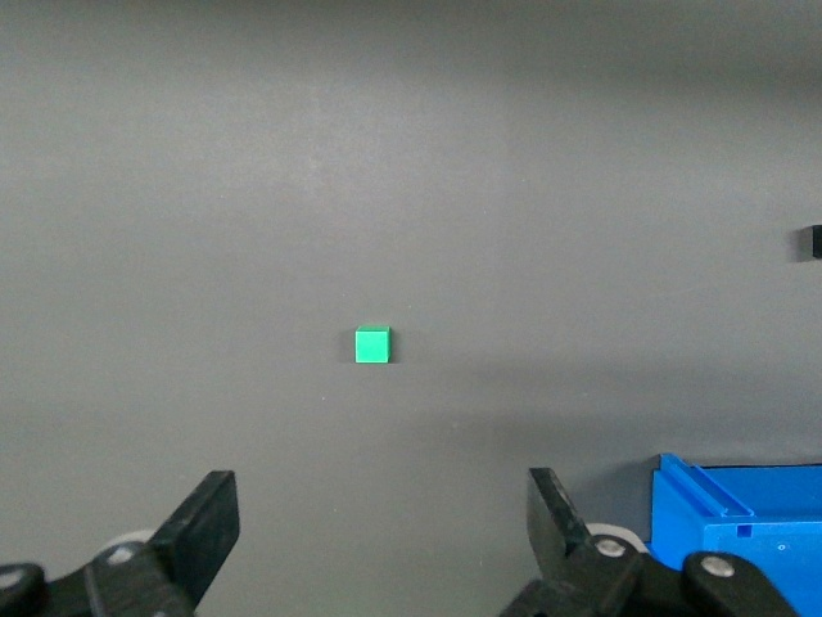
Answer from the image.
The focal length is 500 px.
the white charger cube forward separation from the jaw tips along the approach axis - not found
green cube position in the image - (373, 346)
